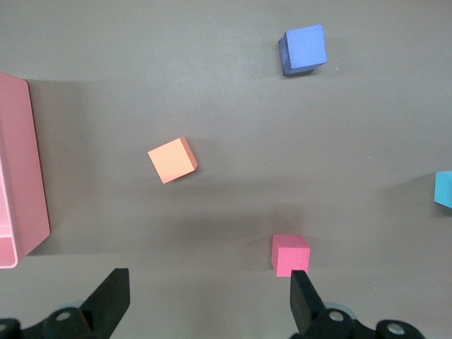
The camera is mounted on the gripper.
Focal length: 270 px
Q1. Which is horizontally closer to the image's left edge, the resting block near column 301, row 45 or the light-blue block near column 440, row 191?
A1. the resting block

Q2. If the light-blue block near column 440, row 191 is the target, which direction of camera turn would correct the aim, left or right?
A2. right

